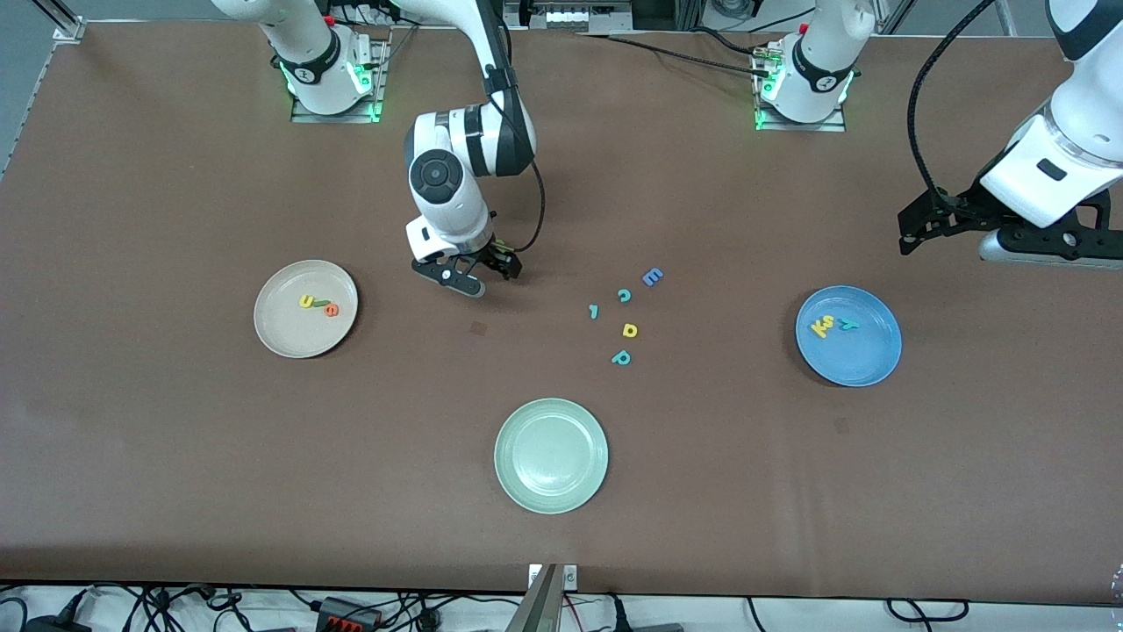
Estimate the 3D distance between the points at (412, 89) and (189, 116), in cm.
49.4
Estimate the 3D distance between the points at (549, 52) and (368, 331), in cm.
75.3
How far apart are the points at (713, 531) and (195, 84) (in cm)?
144.3
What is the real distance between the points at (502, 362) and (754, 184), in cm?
64.9
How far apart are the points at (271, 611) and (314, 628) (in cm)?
9.1
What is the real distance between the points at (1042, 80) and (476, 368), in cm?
142.5
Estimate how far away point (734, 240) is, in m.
1.172
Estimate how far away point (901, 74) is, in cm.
130.5
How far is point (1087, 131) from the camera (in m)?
0.440
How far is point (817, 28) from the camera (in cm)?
107.2
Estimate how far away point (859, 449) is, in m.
1.034
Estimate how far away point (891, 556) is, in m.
0.979
